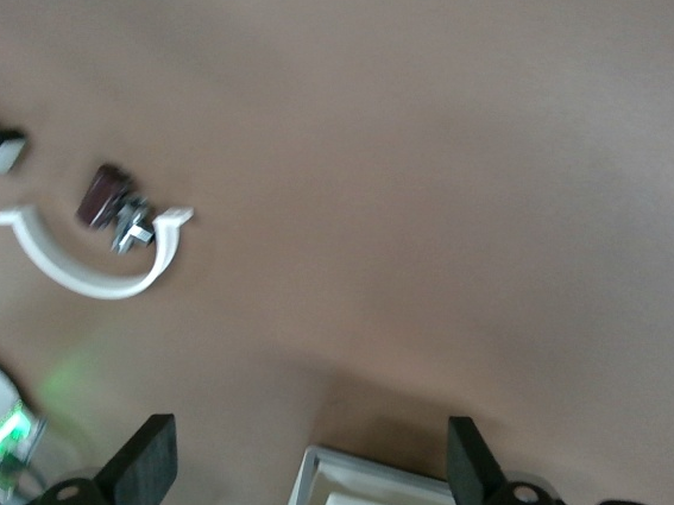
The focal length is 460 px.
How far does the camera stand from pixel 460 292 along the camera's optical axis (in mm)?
440

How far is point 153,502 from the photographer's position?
13.1 centimetres

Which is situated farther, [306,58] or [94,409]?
[94,409]

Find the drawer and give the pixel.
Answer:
[360, 500]

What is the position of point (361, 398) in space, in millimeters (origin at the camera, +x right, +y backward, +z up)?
(29, -521, -168)

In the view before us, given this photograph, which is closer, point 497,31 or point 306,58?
point 497,31

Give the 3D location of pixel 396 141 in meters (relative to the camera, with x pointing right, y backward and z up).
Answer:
(0.049, -0.382, 0.091)

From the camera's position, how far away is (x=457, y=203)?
0.399 m

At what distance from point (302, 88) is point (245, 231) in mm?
143

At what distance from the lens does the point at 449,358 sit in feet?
1.567

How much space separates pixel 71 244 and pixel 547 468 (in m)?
0.592

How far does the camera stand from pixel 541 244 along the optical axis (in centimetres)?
40.5

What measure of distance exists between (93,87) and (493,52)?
1.081 feet

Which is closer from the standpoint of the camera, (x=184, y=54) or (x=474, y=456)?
(x=474, y=456)

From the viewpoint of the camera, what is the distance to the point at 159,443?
13.6 centimetres

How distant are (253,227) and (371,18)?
0.205 m

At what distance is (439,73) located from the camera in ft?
1.162

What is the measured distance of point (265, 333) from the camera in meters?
0.496
